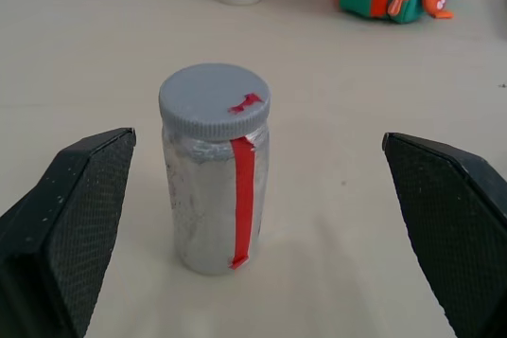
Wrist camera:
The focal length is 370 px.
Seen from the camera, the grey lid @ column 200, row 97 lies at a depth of fifteen centimetres.
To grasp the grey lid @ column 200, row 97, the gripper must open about four centimetres.
